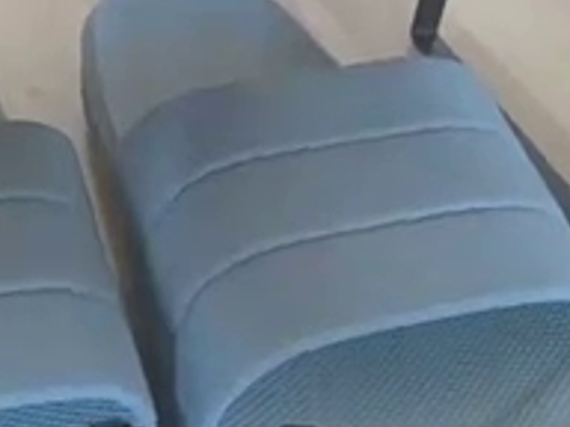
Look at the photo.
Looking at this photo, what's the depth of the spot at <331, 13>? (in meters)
0.418 meters
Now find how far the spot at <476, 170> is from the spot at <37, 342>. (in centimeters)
10.3 centimeters
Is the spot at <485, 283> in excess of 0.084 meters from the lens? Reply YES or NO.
YES
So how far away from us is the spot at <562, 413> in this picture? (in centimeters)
21.6 centimeters
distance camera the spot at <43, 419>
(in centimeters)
18.0 centimeters
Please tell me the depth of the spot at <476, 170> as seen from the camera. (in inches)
8.7 inches
